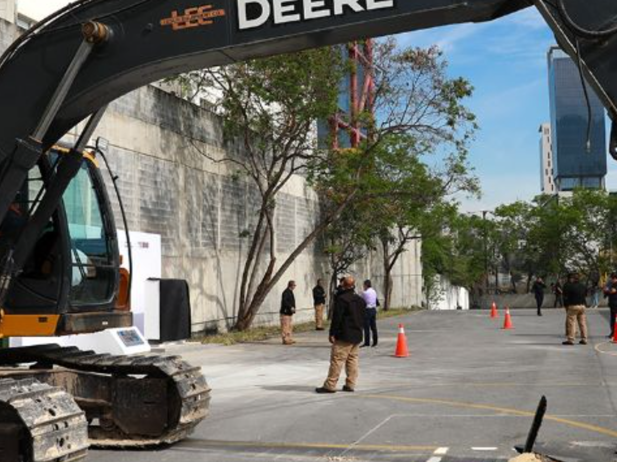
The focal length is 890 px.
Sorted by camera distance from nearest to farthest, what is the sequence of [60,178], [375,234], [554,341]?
[60,178] → [554,341] → [375,234]

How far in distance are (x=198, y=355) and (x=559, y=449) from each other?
48.4 ft

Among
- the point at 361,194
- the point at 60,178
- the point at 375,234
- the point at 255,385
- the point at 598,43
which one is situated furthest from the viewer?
the point at 375,234

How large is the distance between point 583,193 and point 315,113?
46.4 metres

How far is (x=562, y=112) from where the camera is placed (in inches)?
935

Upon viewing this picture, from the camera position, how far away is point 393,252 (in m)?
57.4

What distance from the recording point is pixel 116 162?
2335 centimetres

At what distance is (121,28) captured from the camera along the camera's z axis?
785cm

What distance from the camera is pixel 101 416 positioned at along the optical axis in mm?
9684

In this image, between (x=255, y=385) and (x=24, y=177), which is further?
(x=255, y=385)

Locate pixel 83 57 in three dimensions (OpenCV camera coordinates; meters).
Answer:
(-1.94, -1.50, 7.76)

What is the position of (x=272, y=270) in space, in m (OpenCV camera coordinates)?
(-1.26, 1.40, 31.72)

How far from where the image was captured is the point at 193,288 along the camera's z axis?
2736cm

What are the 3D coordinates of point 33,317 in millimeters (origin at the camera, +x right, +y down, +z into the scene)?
(-2603, 823, 8563)

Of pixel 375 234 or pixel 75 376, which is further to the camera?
pixel 375 234

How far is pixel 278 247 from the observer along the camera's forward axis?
1358 inches

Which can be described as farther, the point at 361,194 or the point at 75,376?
the point at 361,194

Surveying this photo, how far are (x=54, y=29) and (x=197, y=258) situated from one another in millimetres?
20079

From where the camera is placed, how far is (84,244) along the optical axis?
9093 mm

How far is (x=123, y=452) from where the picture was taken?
9295 millimetres

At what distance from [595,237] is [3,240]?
212ft

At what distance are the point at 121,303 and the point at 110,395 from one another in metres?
0.99

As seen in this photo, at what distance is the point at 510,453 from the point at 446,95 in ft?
69.6
